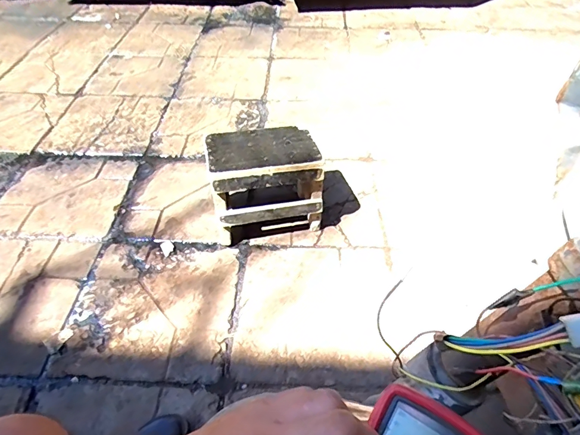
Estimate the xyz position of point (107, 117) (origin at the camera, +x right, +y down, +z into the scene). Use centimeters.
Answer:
(-73.1, -39.9, 156.4)

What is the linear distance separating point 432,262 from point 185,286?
684mm

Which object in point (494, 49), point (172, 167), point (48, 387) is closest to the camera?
point (48, 387)

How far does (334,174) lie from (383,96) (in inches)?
25.68

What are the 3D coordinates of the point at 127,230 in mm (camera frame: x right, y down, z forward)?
(-490, 40, 1174)

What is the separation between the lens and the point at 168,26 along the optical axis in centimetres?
222.5

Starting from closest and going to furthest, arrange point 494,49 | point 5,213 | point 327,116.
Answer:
point 5,213 < point 327,116 < point 494,49

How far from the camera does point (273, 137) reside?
1.08 meters

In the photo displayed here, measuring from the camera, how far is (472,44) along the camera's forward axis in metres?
2.17

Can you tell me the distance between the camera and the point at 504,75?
6.277ft

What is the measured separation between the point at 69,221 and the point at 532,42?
2.44 metres

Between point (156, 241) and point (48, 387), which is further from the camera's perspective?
point (156, 241)

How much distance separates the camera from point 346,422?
20.4 centimetres

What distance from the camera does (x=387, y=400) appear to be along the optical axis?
26.8cm

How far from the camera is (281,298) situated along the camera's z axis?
3.326 ft

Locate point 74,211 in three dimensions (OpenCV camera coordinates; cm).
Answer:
(-67.7, -1.8, 122.9)

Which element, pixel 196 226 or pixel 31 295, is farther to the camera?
pixel 196 226

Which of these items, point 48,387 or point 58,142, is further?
point 58,142

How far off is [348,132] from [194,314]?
94.3 centimetres

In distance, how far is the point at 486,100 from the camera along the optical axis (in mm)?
1770

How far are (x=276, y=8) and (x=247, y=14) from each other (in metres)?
0.22

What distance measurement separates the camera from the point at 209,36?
2192 millimetres

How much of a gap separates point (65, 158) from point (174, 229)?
0.56 meters
